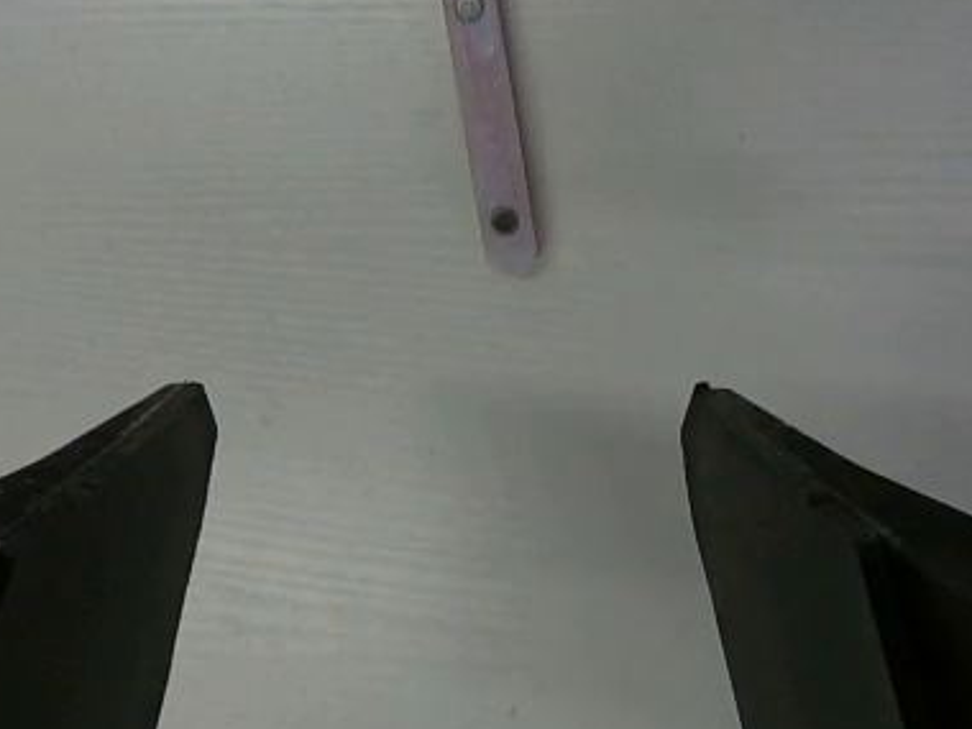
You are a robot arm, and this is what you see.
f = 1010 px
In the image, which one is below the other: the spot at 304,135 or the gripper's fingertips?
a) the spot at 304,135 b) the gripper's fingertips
b
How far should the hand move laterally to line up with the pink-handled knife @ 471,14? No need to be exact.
6 mm right.
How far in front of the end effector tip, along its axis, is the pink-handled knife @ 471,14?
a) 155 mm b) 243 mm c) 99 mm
c
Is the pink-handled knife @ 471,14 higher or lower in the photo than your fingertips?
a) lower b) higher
b
